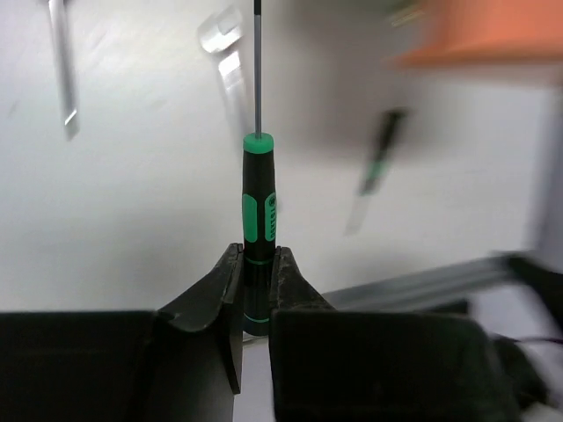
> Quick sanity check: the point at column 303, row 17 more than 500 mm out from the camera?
No.
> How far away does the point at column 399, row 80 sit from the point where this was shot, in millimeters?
Close to 388 mm.
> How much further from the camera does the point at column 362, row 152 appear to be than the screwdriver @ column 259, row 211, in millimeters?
That's about 271 mm.
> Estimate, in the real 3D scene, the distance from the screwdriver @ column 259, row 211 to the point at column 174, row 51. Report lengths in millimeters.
I'd say 235 mm.
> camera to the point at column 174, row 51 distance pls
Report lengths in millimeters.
That's 291 mm.
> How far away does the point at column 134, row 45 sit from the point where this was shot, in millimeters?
Estimated at 278 mm.
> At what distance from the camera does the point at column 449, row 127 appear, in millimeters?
433 mm or so.
